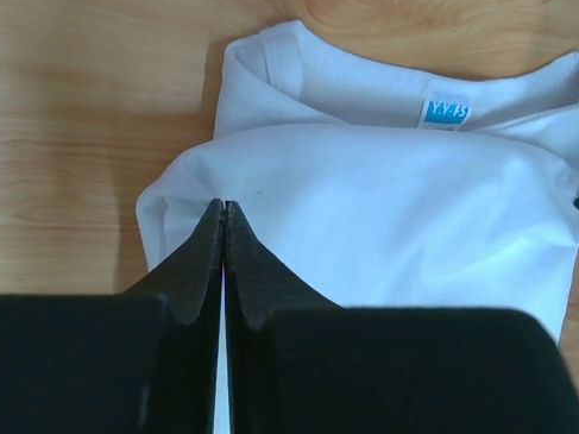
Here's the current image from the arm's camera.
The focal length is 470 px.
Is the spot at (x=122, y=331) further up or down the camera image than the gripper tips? The spot at (x=122, y=331) is further down in the camera image.
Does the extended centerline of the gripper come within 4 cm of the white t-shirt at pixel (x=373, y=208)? no
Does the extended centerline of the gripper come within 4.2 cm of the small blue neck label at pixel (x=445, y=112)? no
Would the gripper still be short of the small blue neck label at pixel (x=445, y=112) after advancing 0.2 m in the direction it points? no
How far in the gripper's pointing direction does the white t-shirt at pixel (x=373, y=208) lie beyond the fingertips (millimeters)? Close to 20 mm.
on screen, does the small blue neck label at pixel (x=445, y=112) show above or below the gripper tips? The small blue neck label at pixel (x=445, y=112) appears above the gripper tips in the photo.
